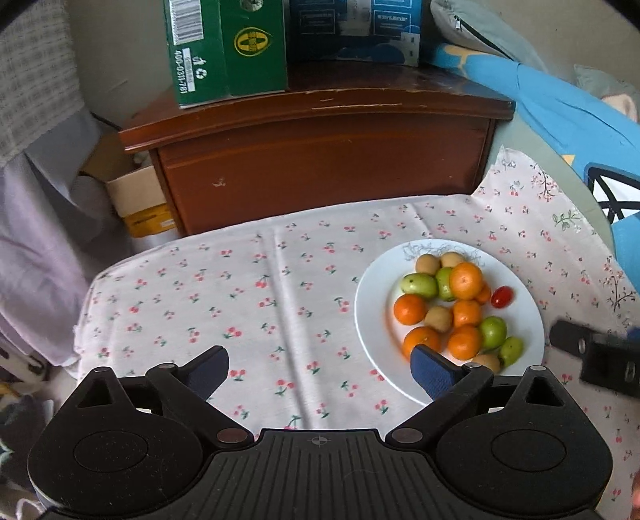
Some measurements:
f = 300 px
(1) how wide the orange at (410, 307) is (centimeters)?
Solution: 3.1 cm
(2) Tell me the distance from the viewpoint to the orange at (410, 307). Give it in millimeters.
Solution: 260 mm
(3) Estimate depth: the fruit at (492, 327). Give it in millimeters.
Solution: 234 mm
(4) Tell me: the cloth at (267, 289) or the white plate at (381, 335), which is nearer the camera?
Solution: the white plate
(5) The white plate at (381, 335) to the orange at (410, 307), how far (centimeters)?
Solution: 3.6 cm
